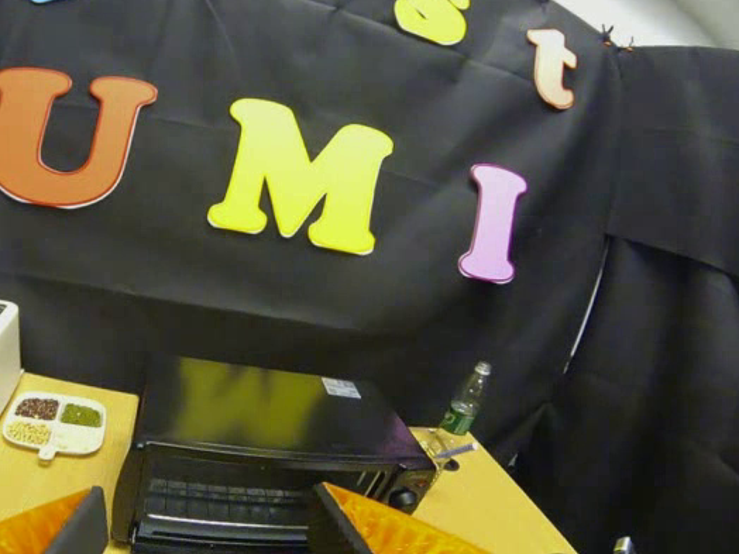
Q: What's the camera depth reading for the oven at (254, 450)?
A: Approx. 0.352 m
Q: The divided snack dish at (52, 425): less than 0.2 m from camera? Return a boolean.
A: False
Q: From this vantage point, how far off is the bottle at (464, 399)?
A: Approx. 0.755 m
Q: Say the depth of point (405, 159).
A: Approx. 0.858 m
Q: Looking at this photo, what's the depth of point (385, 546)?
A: Approx. 0.101 m
